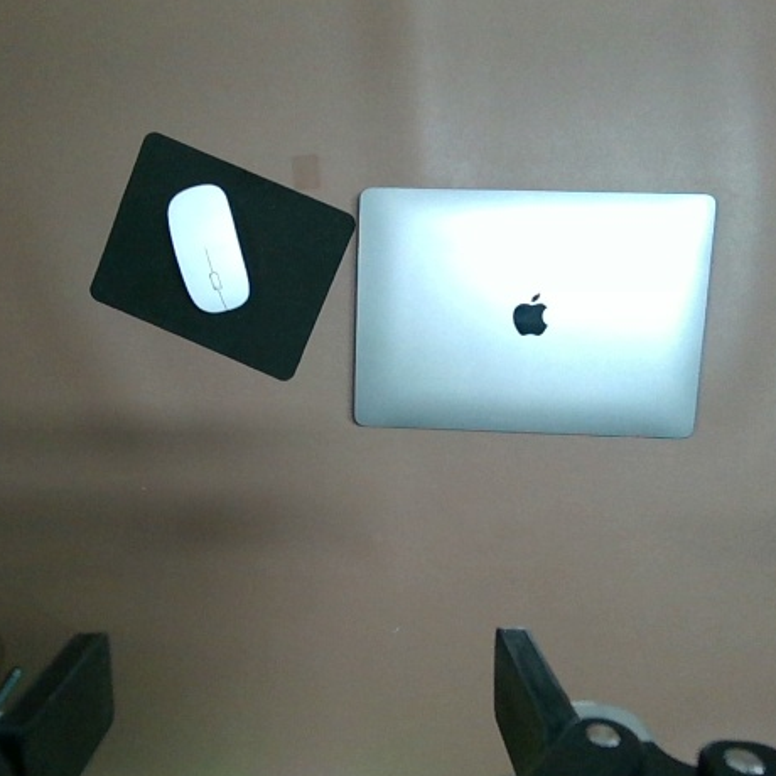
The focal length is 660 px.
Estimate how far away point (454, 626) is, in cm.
62.2
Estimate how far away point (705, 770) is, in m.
0.096
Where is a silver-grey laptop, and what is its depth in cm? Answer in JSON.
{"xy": [520, 309], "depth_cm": 57.2}
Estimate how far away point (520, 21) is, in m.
0.544
